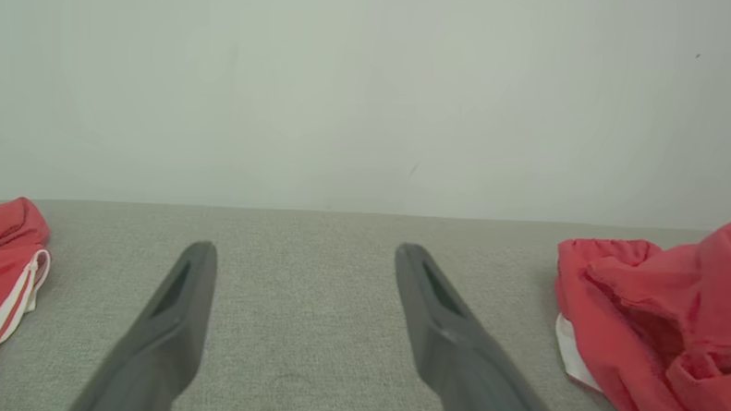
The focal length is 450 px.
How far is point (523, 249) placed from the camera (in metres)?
0.45

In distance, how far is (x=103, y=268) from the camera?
1.013 feet

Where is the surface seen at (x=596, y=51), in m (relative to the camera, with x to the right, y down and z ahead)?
(0.312, -0.209, 0.681)

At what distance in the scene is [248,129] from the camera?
603 mm

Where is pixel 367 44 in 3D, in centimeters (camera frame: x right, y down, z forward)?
(0.0, -20.7, 60.2)

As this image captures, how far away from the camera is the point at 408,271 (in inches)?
3.94

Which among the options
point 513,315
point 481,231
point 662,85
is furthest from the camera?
point 662,85

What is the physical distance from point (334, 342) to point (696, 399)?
0.19 meters

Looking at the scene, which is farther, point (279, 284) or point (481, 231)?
point (481, 231)

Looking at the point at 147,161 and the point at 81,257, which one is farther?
the point at 147,161

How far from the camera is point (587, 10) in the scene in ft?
2.15

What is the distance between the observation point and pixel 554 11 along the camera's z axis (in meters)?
0.65

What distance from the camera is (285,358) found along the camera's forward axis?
0.26m

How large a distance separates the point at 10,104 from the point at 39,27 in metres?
0.11

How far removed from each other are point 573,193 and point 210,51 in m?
0.58

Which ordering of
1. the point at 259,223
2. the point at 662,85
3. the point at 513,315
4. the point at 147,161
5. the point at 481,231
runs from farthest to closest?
the point at 662,85 → the point at 147,161 → the point at 481,231 → the point at 259,223 → the point at 513,315

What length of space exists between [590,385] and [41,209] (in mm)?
480

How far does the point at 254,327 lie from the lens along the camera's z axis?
275mm

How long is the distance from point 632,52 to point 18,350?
794 mm

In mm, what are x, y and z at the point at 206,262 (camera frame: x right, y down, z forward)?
(-35, 13, 95)

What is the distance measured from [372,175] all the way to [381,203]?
0.05m

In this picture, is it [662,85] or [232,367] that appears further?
[662,85]

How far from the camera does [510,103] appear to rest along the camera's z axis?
26.76 inches
